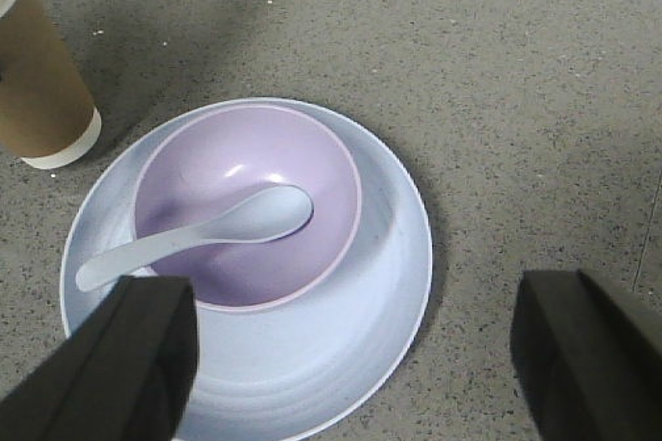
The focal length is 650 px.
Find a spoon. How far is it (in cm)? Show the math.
Position in the image: (276, 211)
Endpoints: (75, 279), (310, 200)
Size in pixels = sqrt((310 - 75)**2 + (279 - 200)**2) = 248 px
True size ~ 14.8 cm
Depth = focal length * true size / size in pixels = 650 * 14.8 / 248 = 38.8 cm
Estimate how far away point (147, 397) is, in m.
0.088
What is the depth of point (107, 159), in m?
0.457
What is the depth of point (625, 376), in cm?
9.2
